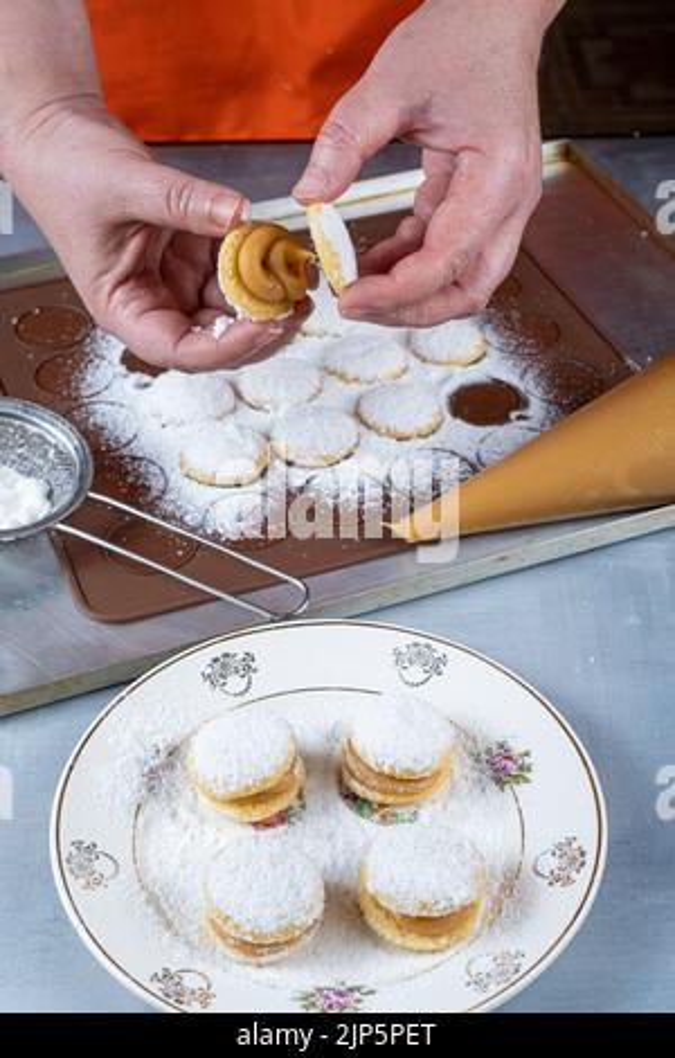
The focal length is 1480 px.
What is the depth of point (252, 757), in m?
1.030
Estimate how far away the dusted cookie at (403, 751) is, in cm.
104.1
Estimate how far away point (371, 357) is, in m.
1.503
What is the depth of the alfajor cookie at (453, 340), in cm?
150.7
